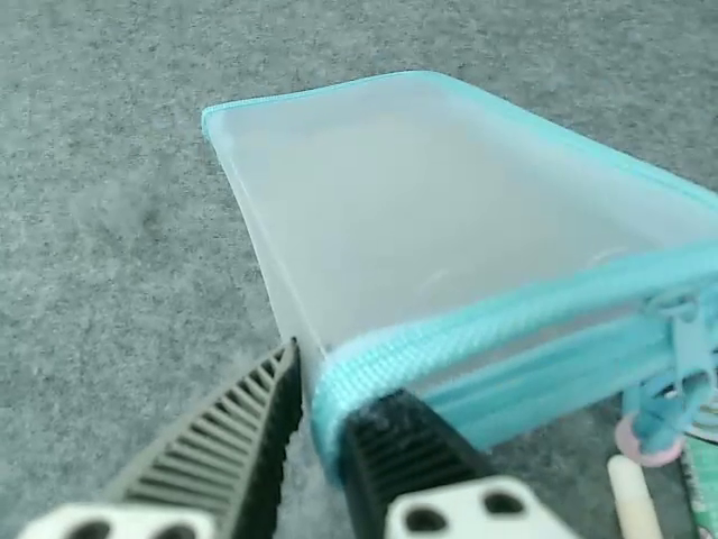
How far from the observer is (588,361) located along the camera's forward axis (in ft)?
0.41

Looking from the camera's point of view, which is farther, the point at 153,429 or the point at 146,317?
the point at 146,317

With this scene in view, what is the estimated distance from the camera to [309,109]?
9.78 inches

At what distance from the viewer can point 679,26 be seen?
11.35 inches

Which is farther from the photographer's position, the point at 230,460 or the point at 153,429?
the point at 153,429

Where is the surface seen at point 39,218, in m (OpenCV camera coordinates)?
(-0.146, -0.024, 0.234)

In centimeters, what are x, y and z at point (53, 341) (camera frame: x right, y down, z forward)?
(-12.2, 2.9, 20.5)

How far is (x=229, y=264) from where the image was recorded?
0.22m

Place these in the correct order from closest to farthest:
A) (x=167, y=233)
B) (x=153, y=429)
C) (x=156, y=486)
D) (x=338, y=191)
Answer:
(x=156, y=486) < (x=153, y=429) < (x=338, y=191) < (x=167, y=233)

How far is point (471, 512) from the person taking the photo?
0.07 meters

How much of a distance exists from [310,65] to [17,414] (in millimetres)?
214

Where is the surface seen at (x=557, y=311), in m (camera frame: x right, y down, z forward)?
(0.044, 0.009, 0.111)

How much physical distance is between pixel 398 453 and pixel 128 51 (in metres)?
0.28

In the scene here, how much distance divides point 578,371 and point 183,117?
22.4 centimetres

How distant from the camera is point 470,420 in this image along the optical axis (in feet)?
0.41

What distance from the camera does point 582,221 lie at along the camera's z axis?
0.20m

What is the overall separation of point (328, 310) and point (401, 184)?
0.07 meters

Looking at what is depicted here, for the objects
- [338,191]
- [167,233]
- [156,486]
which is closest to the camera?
[156,486]

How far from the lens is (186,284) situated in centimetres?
21.6

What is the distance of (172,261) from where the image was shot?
0.728ft

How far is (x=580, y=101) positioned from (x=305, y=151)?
14.8cm

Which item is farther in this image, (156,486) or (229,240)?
(229,240)

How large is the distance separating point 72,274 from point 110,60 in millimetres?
135
